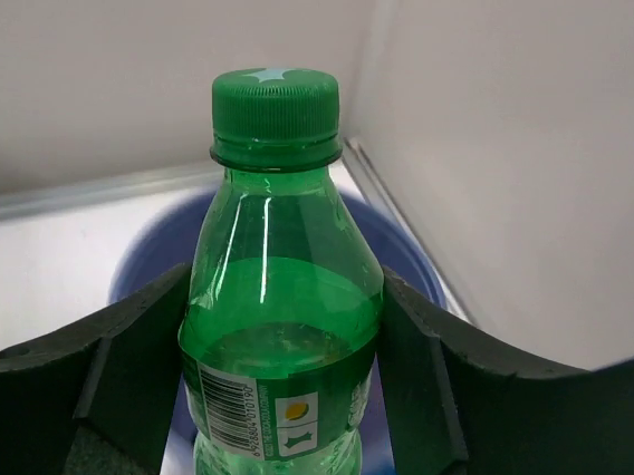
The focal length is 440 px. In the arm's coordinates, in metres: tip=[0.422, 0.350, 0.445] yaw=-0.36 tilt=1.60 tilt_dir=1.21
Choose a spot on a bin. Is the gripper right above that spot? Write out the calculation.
Bin: pixel (140, 261)
Going straight down, the gripper lands at: (282, 274)
Offset right in the image ≈ -0.095 m
Offset up in the image ≈ 0.110 m
Image right, in the arm's axes = (cos(yaw), sin(yaw)) = (cos(-0.36), sin(-0.36)) = (0.936, -0.352)
Image up, in the arm's axes = (-sin(yaw), cos(yaw)) = (0.352, 0.936)
Move = offset right × image right + offset up × image up = -0.095 × (0.936, -0.352) + 0.110 × (0.352, 0.936) = (-0.050, 0.136) m
Target = tip + move = (0.422, 0.350) + (-0.050, 0.136) = (0.372, 0.486) m
Distance to move = √((-0.050)² + 0.136²) = 0.145 m
Lined up (within 0.02 m)? 0.145 ≥ 0.02, so no
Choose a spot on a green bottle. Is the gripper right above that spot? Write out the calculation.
Green bottle: pixel (282, 289)
Going straight down, the gripper lands at: (282, 274)
Offset right in the image ≈ -0.002 m
Offset up in the image ≈ -0.028 m
Image right, in the arm's axes = (cos(yaw), sin(yaw)) = (cos(-0.36), sin(-0.36)) = (0.936, -0.352)
Image up, in the arm's axes = (-sin(yaw), cos(yaw)) = (0.352, 0.936)
Move = offset right × image right + offset up × image up = -0.002 × (0.936, -0.352) + (-0.028) × (0.352, 0.936) = (-0.012, -0.026) m
Target = tip + move = (0.422, 0.350) + (-0.012, -0.026) = (0.410, 0.324) m
Distance to move = √((-0.012)² + (-0.026)²) = 0.029 m
Lined up (within 0.02 m)? 0.029 ≥ 0.02, so no
